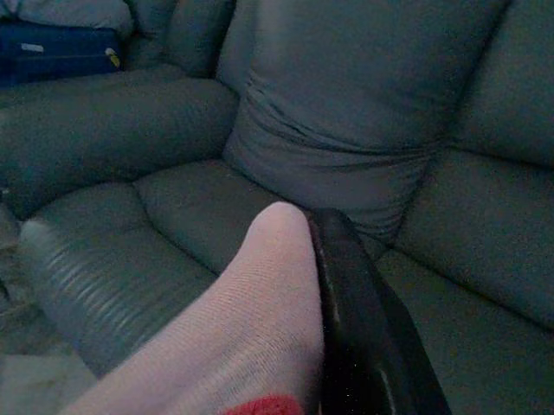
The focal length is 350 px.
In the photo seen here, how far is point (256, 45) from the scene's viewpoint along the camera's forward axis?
2.852 ft

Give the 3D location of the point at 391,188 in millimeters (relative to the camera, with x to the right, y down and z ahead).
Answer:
(247, -29, 734)

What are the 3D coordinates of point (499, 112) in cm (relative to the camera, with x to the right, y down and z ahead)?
(41.5, -16.5, 63.6)

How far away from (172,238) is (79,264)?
163mm

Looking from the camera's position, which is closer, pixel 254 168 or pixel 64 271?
pixel 64 271

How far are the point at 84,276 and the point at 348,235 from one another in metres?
0.596

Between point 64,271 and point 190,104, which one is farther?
point 190,104

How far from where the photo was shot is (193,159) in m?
0.891

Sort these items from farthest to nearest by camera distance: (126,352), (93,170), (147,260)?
(93,170) → (147,260) → (126,352)

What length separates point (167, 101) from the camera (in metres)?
0.852

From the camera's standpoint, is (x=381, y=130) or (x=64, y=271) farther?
(x=381, y=130)

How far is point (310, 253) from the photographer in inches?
3.03

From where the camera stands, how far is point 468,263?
0.640 m

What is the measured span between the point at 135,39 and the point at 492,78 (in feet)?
3.407

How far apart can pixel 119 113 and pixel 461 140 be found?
737 mm

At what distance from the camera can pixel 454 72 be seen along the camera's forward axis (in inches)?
25.84

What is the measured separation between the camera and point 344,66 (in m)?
0.713

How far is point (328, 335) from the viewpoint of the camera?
0.200 ft

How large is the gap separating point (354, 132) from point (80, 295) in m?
0.590

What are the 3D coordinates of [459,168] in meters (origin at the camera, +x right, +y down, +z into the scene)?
(0.370, -0.068, 0.692)

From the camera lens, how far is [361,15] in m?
0.680

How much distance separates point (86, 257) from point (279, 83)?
54.2 cm

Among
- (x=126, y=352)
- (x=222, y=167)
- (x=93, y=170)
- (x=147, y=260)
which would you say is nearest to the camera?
(x=126, y=352)
